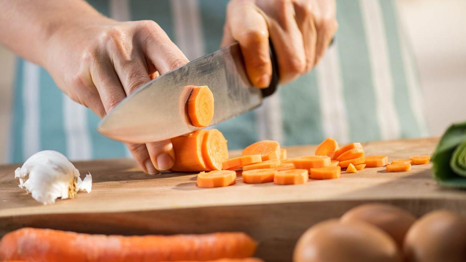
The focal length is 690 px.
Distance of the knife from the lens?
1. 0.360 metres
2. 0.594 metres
2.

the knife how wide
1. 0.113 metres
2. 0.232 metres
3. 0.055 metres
3.

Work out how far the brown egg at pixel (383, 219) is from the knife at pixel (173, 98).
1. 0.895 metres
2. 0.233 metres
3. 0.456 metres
2.

